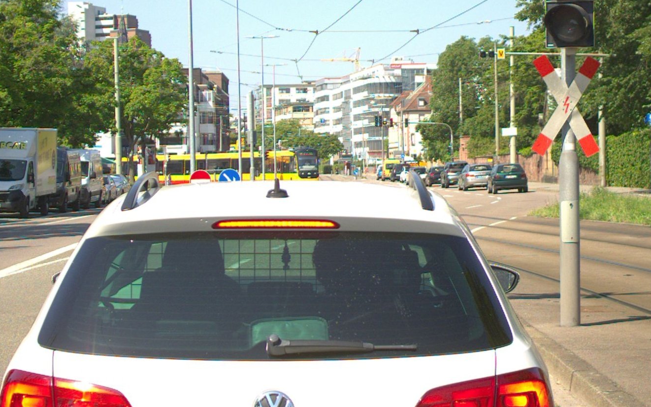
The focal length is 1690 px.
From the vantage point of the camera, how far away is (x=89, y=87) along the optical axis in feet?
244

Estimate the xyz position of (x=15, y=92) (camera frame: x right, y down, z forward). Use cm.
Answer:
(-1326, -470, 7202)

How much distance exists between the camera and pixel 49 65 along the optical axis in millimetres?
63572

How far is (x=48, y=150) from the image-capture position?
194 ft

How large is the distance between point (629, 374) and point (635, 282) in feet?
27.2

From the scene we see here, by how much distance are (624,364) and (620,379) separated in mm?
775

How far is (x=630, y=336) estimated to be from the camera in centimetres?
1319

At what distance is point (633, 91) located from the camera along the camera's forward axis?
60.4 meters

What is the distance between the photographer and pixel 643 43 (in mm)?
61641

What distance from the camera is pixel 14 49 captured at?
208 ft

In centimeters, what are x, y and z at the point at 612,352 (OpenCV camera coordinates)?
(204, 105, 1204)

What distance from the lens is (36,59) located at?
64.0 metres

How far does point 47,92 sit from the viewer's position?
74662 millimetres

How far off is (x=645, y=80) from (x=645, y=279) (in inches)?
1606

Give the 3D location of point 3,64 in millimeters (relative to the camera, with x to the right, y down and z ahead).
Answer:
(-12477, -5330, 65339)
